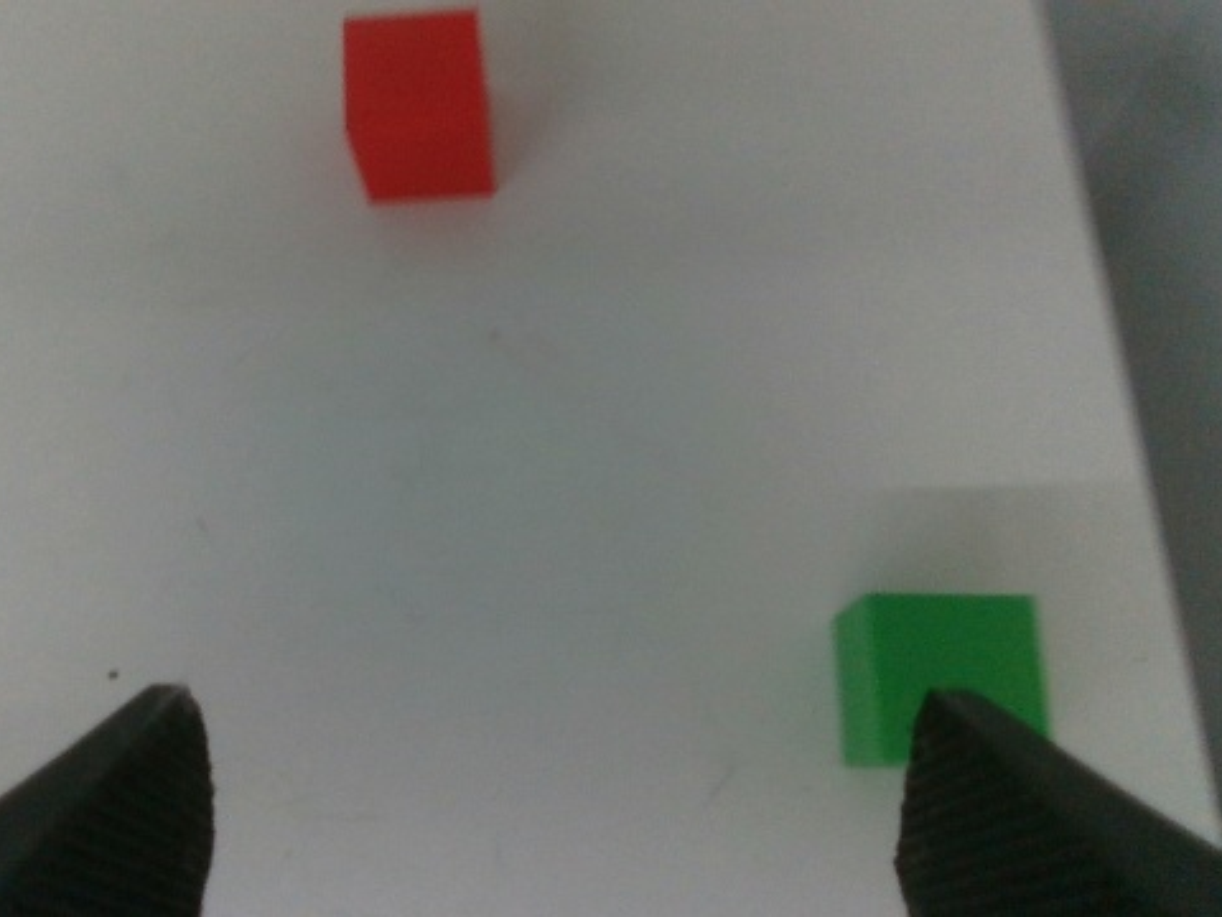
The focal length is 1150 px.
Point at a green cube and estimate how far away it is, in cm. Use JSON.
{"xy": [917, 640], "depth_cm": 34.1}
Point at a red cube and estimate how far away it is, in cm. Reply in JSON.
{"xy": [413, 67], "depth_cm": 41.6}
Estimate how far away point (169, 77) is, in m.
0.491
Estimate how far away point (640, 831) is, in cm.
37.6
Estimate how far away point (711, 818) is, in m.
0.376
